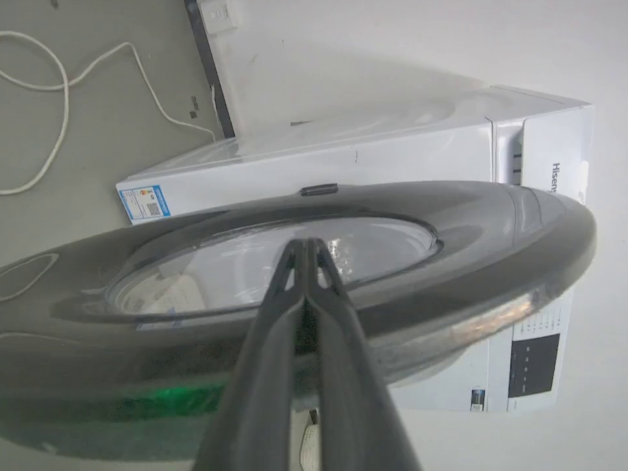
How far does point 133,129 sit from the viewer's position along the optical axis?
73.1 cm

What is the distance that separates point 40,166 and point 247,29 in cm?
76.6

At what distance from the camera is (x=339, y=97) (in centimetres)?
100.9

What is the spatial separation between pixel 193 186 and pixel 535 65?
0.958m

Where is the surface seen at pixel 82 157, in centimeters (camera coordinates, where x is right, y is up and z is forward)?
(-45.8, 15.4, 61.5)

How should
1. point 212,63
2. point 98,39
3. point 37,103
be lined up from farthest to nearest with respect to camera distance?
point 212,63, point 98,39, point 37,103

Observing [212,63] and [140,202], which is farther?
[212,63]

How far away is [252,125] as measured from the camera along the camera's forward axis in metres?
1.110

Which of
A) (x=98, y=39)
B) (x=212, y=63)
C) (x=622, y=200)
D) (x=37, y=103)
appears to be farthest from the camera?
(x=212, y=63)

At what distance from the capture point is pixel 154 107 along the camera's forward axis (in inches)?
31.32

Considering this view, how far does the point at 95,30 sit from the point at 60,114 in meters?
0.226

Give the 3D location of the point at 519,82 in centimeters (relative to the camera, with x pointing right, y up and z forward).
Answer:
(57.5, 43.1, 87.3)

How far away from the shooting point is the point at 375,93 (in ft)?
3.214

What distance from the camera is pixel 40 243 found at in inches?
21.11

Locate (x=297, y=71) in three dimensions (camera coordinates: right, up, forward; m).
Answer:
(-0.052, 0.528, 1.011)

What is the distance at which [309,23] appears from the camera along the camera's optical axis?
953mm

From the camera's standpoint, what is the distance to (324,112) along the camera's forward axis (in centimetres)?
103.5

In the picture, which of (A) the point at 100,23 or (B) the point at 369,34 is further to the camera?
(B) the point at 369,34

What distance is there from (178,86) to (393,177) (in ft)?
2.215

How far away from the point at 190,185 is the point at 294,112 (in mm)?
529

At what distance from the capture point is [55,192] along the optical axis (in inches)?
22.15

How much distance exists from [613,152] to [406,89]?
588 mm
